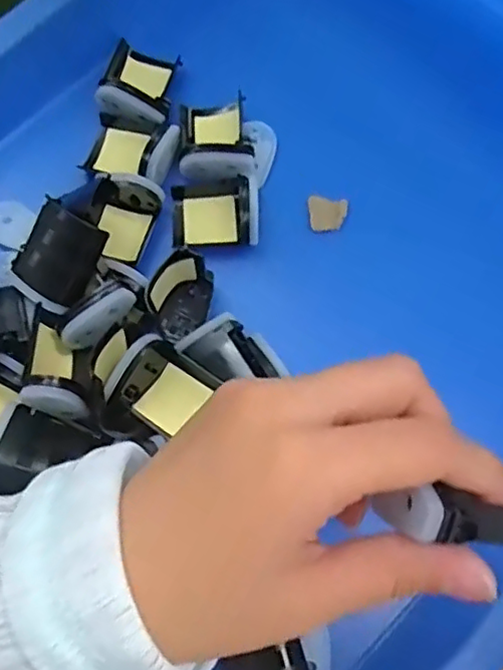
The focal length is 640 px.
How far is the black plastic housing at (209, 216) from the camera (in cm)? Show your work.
Endpoints: (172, 212), (259, 212)
Physical span: about 4.1 cm
Apparent span = 259 - 172 = 87 px
Depth = focal length * physical span / apparent span = 640 * 4.1 / 87 = 30.2 cm
